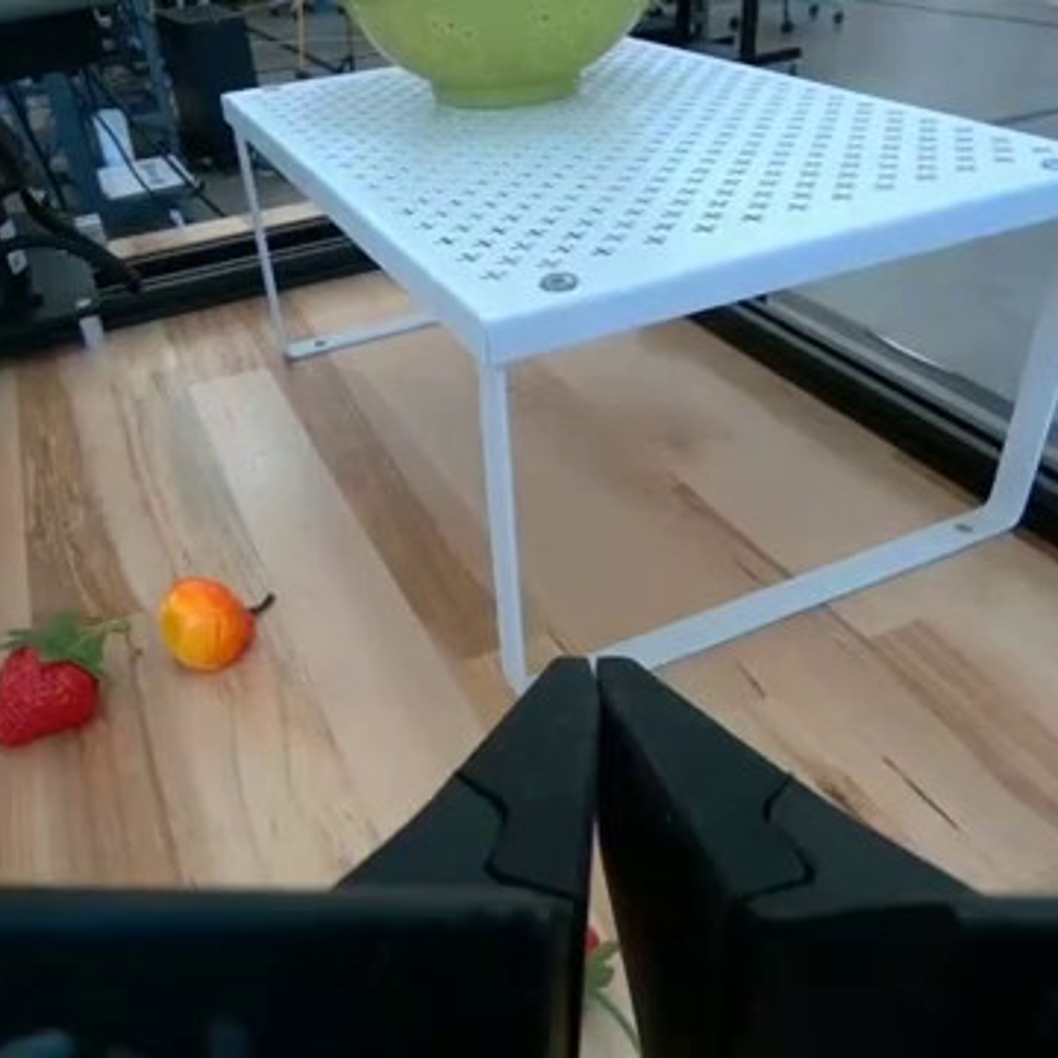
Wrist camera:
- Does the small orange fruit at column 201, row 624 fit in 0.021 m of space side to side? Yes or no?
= No.
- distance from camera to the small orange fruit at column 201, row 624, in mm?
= 325
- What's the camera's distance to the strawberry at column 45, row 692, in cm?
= 30.2
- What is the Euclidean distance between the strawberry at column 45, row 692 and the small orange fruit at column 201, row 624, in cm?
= 5.2
